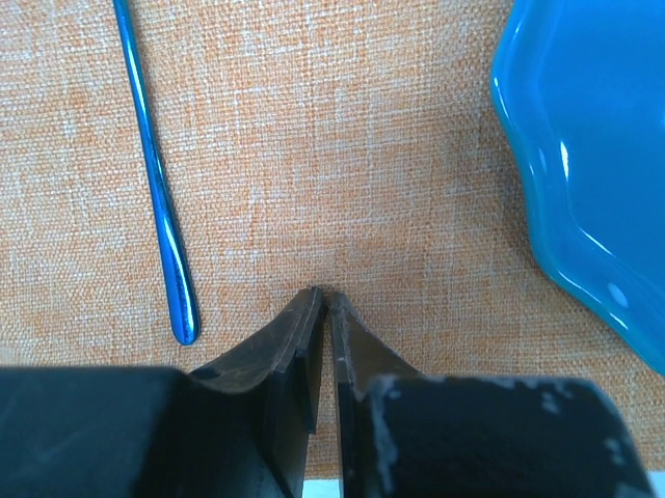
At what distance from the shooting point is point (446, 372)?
0.148m

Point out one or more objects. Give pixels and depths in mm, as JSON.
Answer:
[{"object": "orange cloth", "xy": [343, 156], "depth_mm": 133}]

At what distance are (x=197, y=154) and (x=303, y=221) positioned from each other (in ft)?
0.144

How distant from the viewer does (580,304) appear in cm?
13.4

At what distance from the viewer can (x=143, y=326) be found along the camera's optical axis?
0.524ft

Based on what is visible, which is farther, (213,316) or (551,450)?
(213,316)

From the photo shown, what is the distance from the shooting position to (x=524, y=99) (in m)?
0.117

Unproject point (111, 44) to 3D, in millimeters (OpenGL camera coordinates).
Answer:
(-75, 70, -134)

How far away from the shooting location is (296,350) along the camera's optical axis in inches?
3.63

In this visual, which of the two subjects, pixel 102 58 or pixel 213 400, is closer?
pixel 213 400

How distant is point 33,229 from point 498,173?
0.559ft

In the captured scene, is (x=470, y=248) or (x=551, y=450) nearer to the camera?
(x=551, y=450)

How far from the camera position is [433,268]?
0.451 feet

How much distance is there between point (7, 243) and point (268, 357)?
0.450 feet

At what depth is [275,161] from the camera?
136mm

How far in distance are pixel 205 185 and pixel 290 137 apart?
0.035m

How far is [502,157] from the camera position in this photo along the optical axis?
0.415 feet

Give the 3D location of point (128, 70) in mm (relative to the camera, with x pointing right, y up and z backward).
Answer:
(-69, 60, -133)
